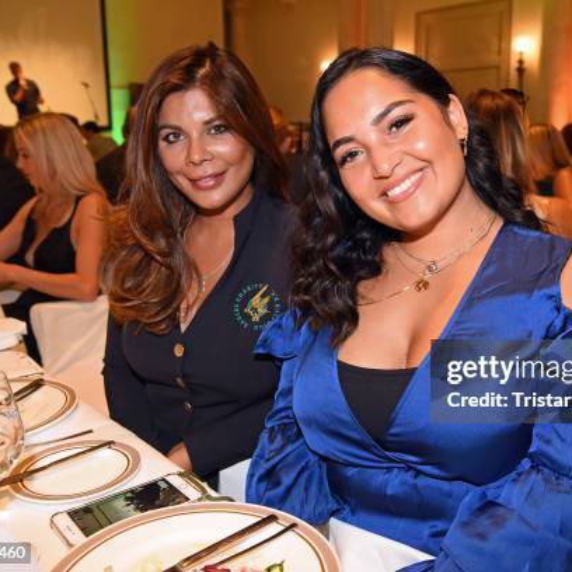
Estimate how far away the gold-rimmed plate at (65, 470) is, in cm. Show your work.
Edges: (5, 486), (140, 460)
Real span ≈ 25.8 cm
Span in pixels = √((140 - 5)² + (486 - 460)²) = 137 px
Focal length ≈ 710 px
Depth = focal length · real span / span in pixels = 710 · 25.8 / 137 = 133.7 cm
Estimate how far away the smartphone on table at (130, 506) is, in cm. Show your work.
Edges: (56, 532), (199, 480)
Real span ≈ 26.0 cm
Span in pixels = √((199 - 56)² + (532 - 480)²) = 152 px
Depth = focal length · real span / span in pixels = 710 · 26.0 / 152 = 121.4 cm
